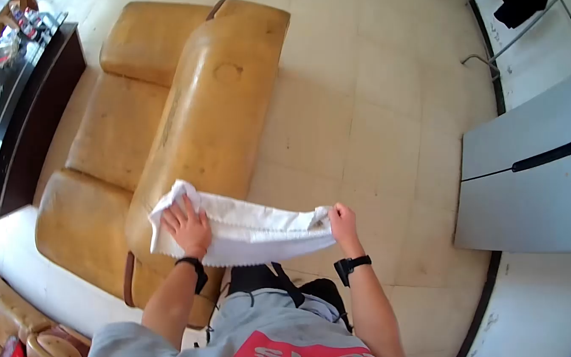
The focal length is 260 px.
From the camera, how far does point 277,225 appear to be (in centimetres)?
71.5

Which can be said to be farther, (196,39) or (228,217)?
(196,39)

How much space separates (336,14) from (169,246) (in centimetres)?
208.1

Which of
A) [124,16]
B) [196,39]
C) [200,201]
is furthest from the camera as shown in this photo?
[124,16]

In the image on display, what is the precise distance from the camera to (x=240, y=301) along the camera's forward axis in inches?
22.05

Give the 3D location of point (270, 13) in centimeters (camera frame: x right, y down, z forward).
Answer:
(-3.6, -66.3, 90.5)

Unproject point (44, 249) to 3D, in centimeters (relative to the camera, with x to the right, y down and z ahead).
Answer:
(-120.6, 42.1, 87.5)

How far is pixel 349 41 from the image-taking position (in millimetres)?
1864

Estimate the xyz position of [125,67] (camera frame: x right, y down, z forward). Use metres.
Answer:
(-0.810, -0.569, 1.065)

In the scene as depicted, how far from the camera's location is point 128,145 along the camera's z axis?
1.09m

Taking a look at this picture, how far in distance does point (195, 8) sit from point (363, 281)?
1.40m

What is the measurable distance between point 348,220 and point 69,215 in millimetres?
1149

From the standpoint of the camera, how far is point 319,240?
68.8 cm

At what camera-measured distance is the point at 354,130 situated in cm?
169.6

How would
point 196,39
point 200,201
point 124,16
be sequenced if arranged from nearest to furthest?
1. point 200,201
2. point 196,39
3. point 124,16

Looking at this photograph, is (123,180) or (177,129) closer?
(177,129)

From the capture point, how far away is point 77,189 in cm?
92.4

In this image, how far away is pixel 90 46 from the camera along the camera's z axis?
1.44 meters

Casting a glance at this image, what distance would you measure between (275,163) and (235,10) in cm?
96.9

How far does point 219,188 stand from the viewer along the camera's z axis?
2.388ft

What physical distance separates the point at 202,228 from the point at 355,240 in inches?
16.07

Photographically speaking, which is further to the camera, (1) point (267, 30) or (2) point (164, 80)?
(2) point (164, 80)

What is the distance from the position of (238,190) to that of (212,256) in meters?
0.21
